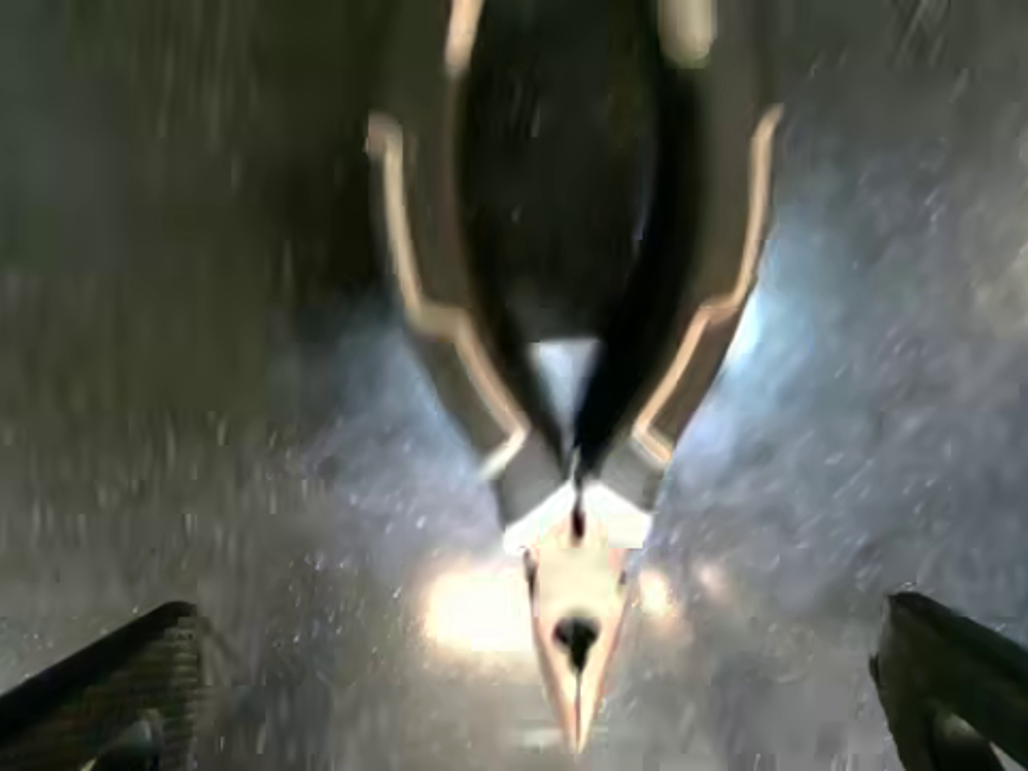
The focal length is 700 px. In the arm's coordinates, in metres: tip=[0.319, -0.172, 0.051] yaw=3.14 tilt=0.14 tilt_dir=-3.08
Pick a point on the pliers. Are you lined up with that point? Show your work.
Pliers: pixel (572, 579)
Where the gripper would land: (514, 528)
Error right in the image ~ 0.011 m
Error up in the image ~ -0.016 m
Image right, in the arm's axes = (cos(yaw), sin(yaw)) = (cos(3.14), sin(3.14)) = (-1.000, 0.002)
Image up, in the arm's axes = (-sin(yaw), cos(yaw)) = (-0.002, -1.000)
Move = error right * image right + error up * image up = 0.011 * (-1.000, 0.002) + (-0.016) * (-0.002, -1.000) = (-0.011, 0.016) m
Target = tip + move = (0.319, -0.172) + (-0.011, 0.016) = (0.308, -0.156) m
Distance to move = sqrt((-0.011)**2 + 0.016**2) = 0.019 m
Lined up (within 0.02 m)? 0.019 < 0.02, so yes
